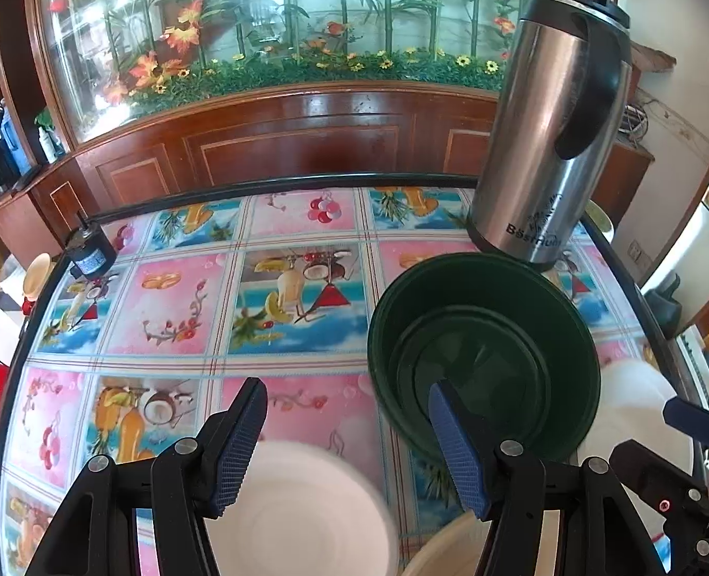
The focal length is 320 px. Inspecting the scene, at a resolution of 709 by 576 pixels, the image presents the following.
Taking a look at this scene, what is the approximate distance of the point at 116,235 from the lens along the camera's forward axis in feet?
1.170

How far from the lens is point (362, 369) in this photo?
0.244 metres

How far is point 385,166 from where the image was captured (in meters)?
1.069

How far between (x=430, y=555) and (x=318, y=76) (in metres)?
1.079

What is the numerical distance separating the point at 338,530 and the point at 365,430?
7.6 centimetres

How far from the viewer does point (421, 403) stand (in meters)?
0.225

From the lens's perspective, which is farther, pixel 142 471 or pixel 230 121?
pixel 230 121

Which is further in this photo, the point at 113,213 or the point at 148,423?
the point at 113,213

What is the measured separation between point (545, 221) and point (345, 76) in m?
0.852

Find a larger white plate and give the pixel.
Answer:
[630,411]

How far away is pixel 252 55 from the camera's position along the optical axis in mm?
776

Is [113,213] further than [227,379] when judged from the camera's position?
Yes

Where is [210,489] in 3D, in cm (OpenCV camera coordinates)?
(-3.4, 4.8, 5.9)

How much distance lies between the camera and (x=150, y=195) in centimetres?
100.4

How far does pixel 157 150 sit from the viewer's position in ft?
2.864

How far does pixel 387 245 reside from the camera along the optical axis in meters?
0.333

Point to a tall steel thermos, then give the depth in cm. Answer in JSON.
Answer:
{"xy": [552, 125], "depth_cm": 20.1}

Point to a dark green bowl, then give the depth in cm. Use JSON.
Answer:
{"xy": [486, 353], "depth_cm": 25.0}

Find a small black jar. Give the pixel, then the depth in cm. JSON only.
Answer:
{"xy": [90, 256], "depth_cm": 28.7}

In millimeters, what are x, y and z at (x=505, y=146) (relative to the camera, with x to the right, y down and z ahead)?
(138, -131, 249)

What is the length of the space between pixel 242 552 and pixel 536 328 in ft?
0.945
